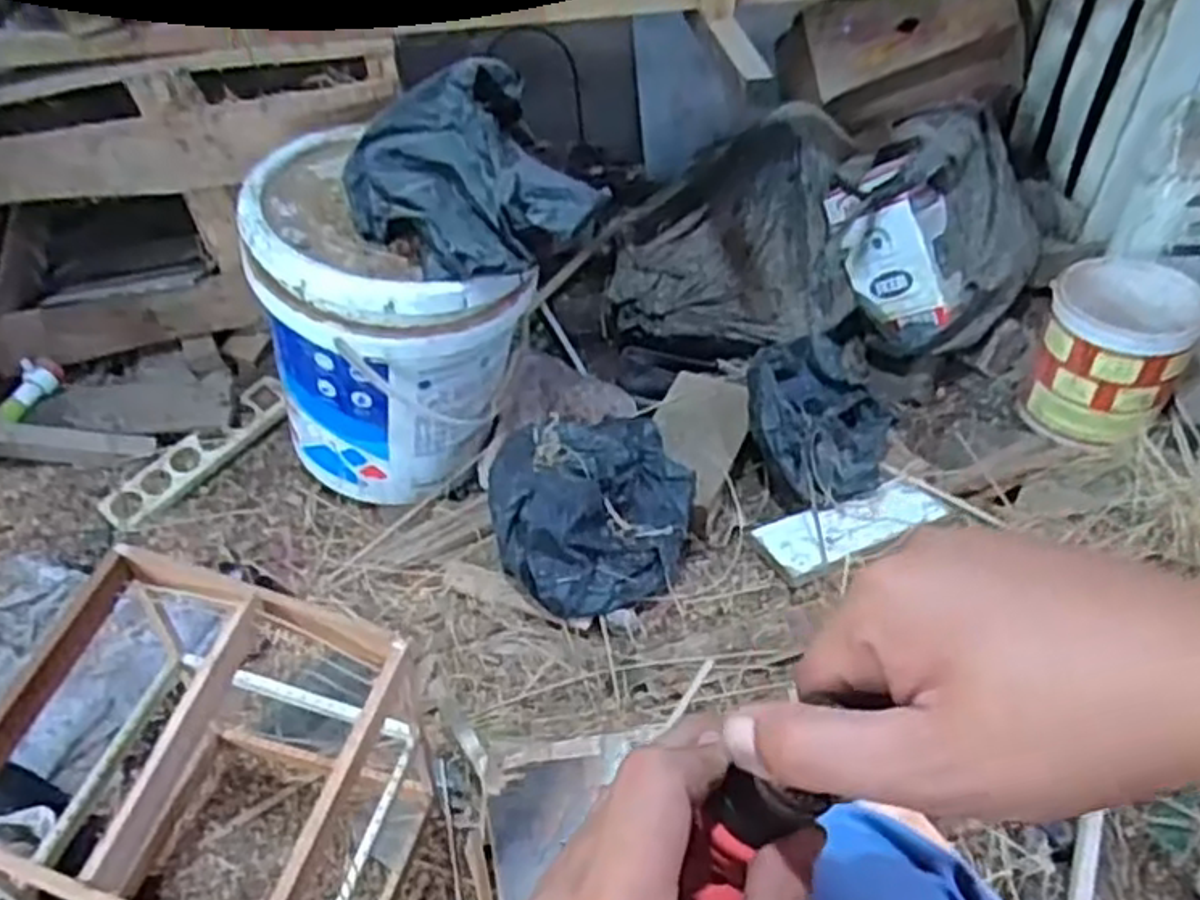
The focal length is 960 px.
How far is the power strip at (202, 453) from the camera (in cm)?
121.3
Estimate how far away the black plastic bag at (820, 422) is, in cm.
119.5
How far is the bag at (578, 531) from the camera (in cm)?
109.4
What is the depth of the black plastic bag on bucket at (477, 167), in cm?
92.4
